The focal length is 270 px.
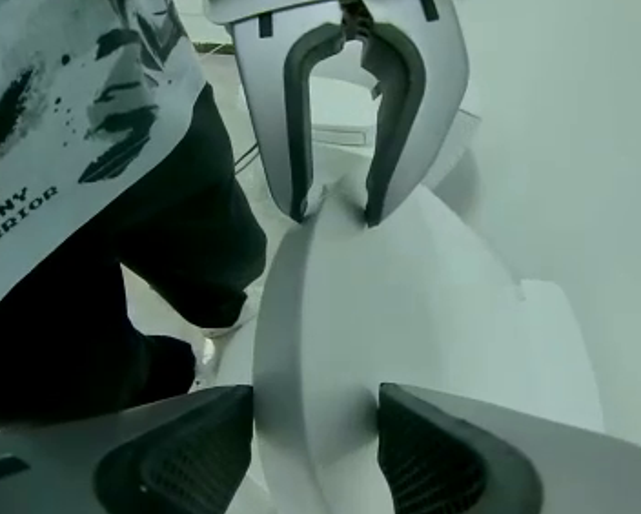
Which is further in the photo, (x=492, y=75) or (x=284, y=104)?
(x=492, y=75)

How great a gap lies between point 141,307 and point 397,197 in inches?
39.96

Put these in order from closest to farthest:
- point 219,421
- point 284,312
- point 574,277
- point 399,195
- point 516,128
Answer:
point 219,421
point 284,312
point 399,195
point 574,277
point 516,128

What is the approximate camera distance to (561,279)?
554 mm

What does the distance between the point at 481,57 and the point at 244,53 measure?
1179mm

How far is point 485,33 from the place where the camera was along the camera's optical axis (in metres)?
0.783

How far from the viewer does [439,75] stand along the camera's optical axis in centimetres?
10.0

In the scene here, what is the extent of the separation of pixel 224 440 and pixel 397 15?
168 millimetres

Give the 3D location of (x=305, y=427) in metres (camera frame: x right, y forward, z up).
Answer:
(-0.005, 0.080, -0.054)

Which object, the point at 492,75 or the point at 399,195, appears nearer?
the point at 399,195

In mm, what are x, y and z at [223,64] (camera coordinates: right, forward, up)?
(-725, 1738, 1430)

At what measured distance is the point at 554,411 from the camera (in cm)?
34.0

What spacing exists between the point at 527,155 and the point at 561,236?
0.267 metres

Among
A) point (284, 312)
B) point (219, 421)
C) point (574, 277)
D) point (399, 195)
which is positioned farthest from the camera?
point (574, 277)

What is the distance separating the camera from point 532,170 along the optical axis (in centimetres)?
65.3

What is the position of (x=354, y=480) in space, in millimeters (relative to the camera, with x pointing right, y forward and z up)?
(12, 83, -80)

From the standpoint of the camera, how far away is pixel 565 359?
36.4 cm

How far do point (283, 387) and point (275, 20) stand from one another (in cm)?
14.1

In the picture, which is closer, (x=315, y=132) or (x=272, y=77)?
(x=272, y=77)

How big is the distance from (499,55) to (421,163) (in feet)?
3.504

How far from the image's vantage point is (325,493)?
0.077 meters

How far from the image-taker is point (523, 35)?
617 millimetres

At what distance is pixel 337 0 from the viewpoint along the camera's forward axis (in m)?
0.088
